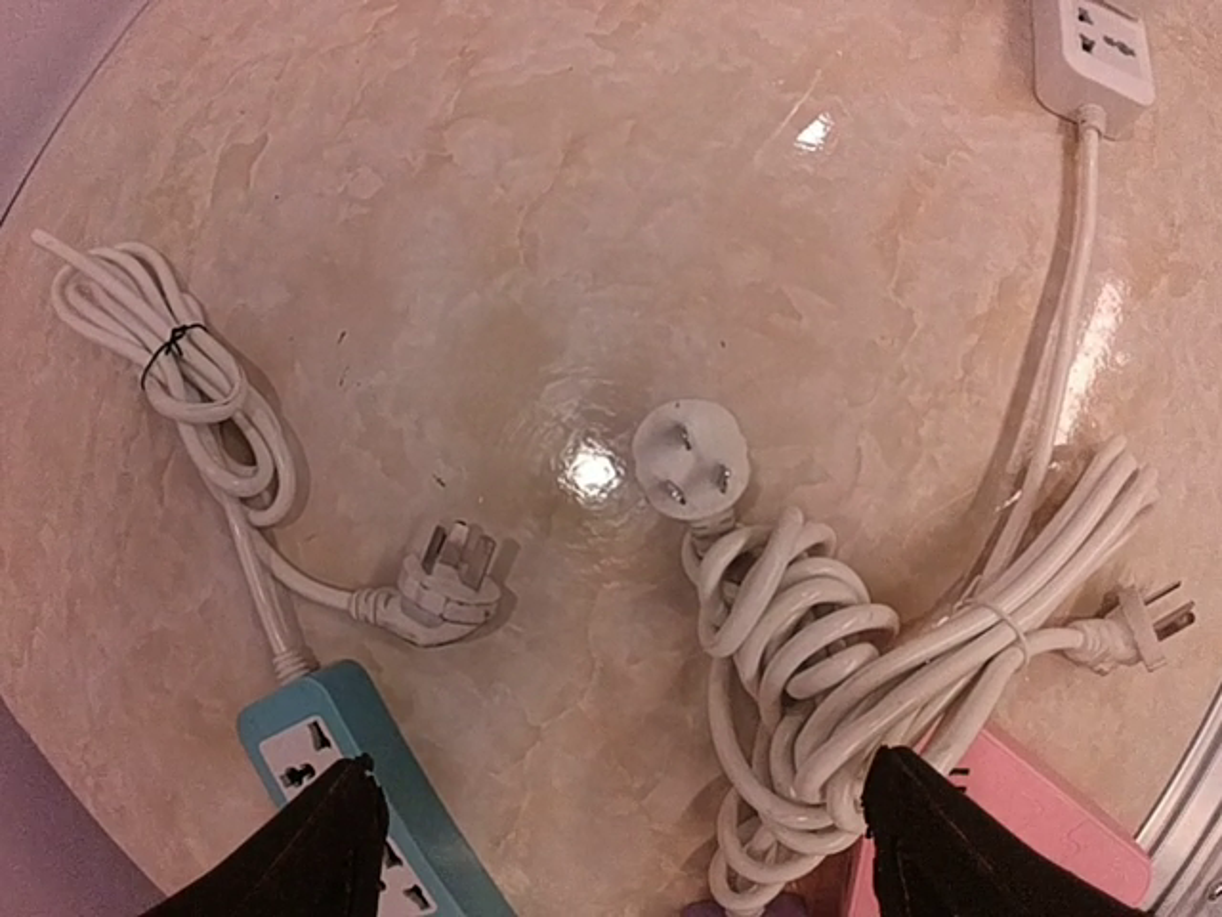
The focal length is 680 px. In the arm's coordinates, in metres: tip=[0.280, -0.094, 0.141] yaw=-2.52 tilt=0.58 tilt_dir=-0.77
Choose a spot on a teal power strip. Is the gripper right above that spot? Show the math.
Teal power strip: at (329, 715)
Spot straight below the gripper: (664, 649)
Error right in the picture ≈ -0.115 m
Error up in the picture ≈ -0.023 m
Picture right, in the arm's axes = (cos(yaw), sin(yaw)) = (cos(-2.52), sin(-2.52)) = (-0.813, -0.582)
Picture up, in the arm's axes = (-sin(yaw), cos(yaw)) = (0.582, -0.813)
Move = error right × picture right + error up × picture up = -0.115 × (-0.813, -0.582) + (-0.023) × (0.582, -0.813) = (0.080, 0.086) m
Target = tip + move = (0.280, -0.094) + (0.080, 0.086) = (0.360, -0.008) m
Distance to move = √(0.080² + 0.086²) = 0.117 m
Lined up (within 0.02 m)? 0.117 ≥ 0.02, so no
